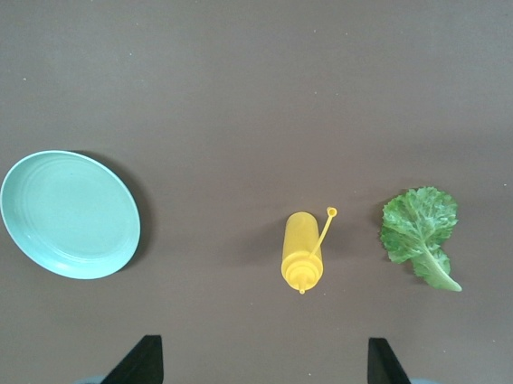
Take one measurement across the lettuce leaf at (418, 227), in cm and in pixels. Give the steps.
Physical size: about 13.5 cm
Edge pixels: (416, 190), (421, 277)
Size in the image = sqrt((421 - 416)^2 + (277 - 190)^2) = 87 px
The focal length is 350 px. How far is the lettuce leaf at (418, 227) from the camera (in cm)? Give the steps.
Depth = focal length * physical size / size in the image = 350 * 13.5 / 87 = 54.3 cm
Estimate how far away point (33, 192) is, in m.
0.508
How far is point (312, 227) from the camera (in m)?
0.471
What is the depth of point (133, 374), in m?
0.122
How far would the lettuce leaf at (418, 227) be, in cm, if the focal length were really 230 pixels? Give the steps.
Depth = focal length * physical size / size in the image = 230 * 13.5 / 87 = 35.7 cm
